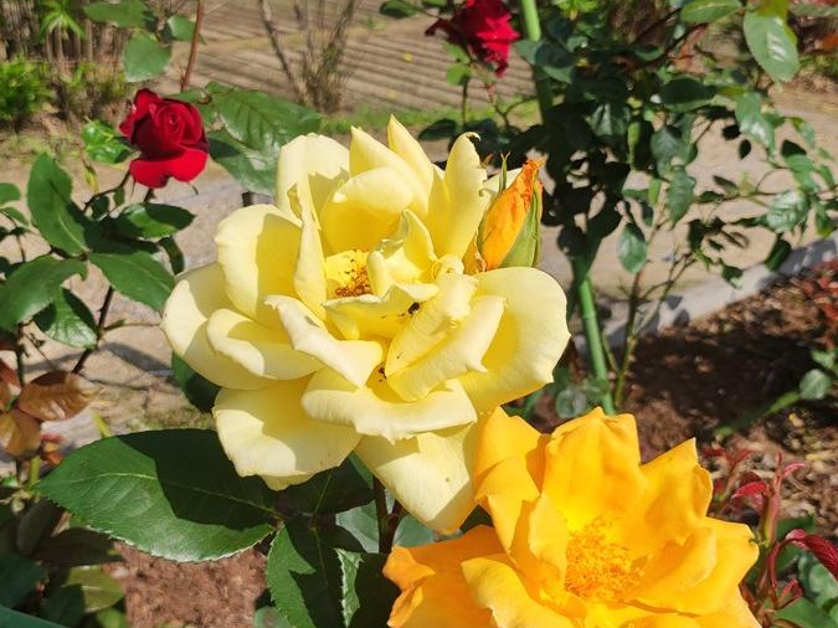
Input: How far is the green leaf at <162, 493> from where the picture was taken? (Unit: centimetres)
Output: 41.6 cm
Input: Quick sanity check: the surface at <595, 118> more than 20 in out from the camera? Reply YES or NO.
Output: YES
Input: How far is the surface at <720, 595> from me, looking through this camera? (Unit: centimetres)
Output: 37.1 cm
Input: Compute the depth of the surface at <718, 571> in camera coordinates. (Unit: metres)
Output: 0.376 m
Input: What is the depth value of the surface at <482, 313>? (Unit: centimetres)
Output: 35.4 cm
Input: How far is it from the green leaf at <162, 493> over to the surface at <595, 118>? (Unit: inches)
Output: 20.7 in
